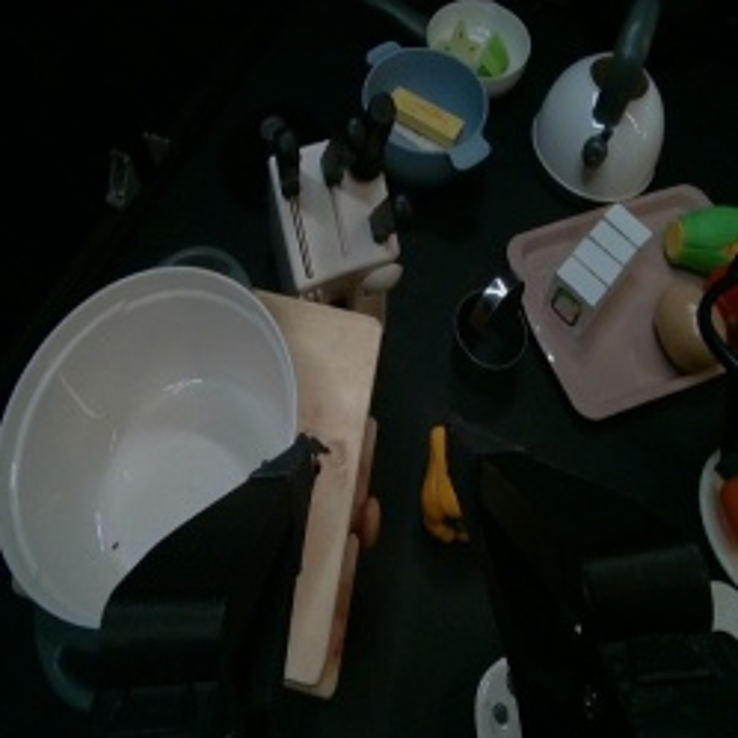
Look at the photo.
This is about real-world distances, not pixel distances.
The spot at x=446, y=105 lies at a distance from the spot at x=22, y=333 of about 15.5 in.
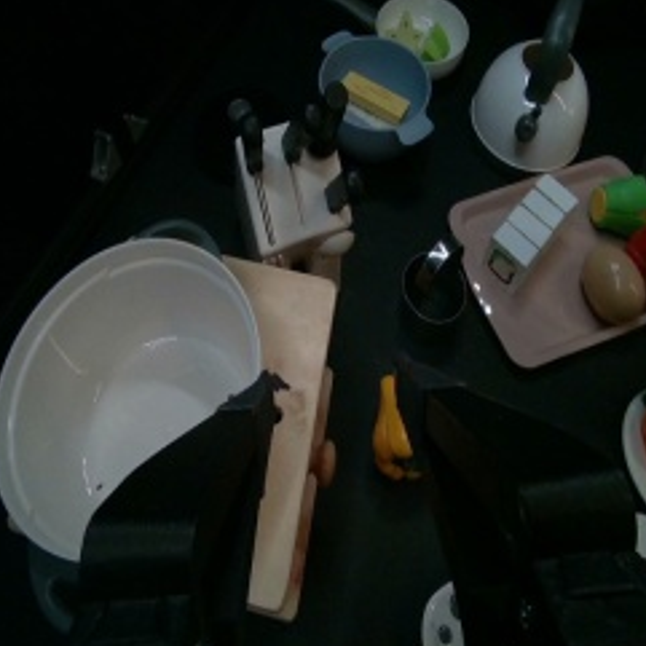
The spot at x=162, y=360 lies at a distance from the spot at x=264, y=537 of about 3.3 in.
